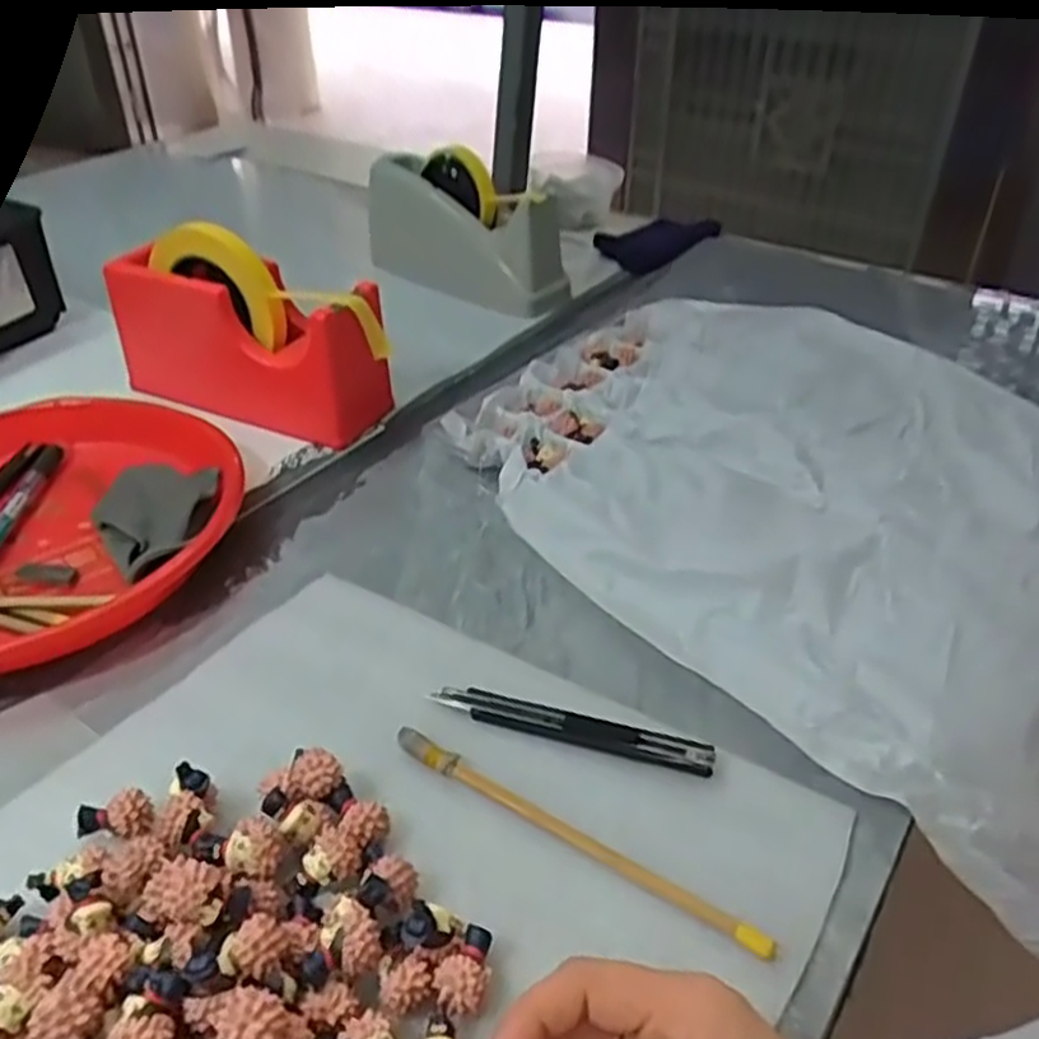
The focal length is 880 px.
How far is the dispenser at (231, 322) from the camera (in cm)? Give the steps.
Edge pixels: (105, 287), (390, 371)
Actual span ~ 21.9 cm
Span in pixels = sqrt((390 - 105)**2 + (371 - 287)**2) = 297 px
Distance from the camera = focal length * actual span / span in pixels = 880 * 21.9 / 297 = 64.9 cm
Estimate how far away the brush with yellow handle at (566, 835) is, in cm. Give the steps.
Edge pixels: (397, 734), (777, 955)
Actual span ~ 18.8 cm
Span in pixels = sqrt((777 - 397)**2 + (955 - 734)**2) = 440 px
Distance from the camera = focal length * actual span / span in pixels = 880 * 18.8 / 440 = 37.6 cm
